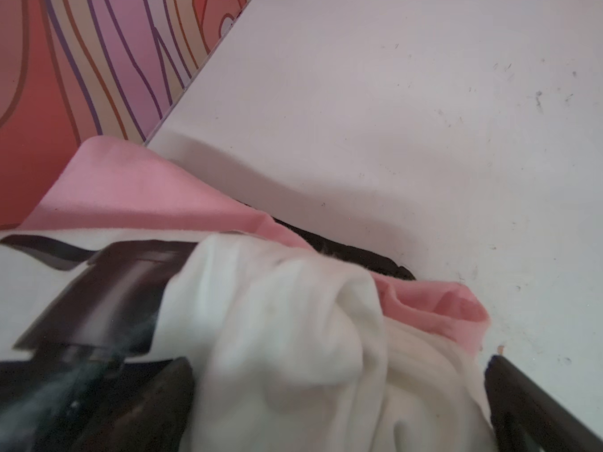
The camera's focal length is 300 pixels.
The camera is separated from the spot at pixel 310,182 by 23.8 centimeters.
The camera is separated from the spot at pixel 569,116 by 22.4 centimeters.
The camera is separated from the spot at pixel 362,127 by 24.9 centimeters.
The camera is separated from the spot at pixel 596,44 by 24.5 centimeters.
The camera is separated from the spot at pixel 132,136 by 32.3 centimeters.
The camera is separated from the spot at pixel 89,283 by 10.8 centimeters.
